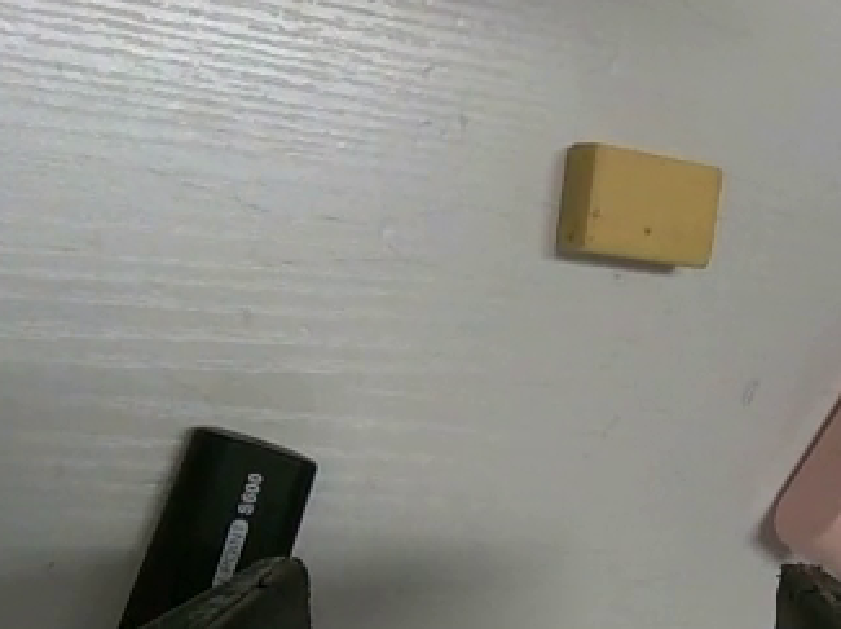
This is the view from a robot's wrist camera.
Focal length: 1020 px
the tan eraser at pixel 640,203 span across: 2 cm
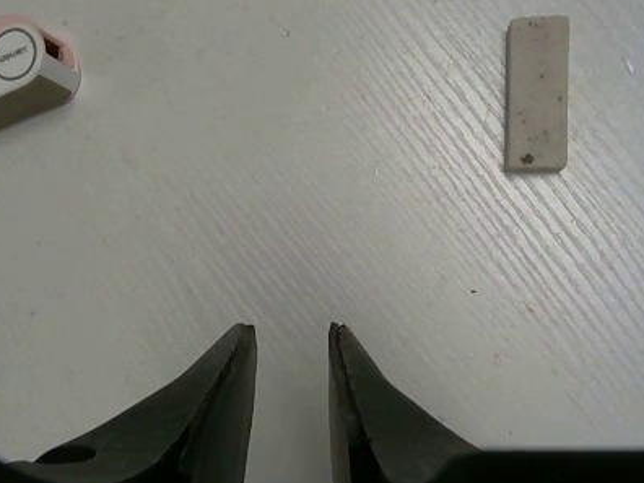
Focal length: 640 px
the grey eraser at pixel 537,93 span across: 2 cm
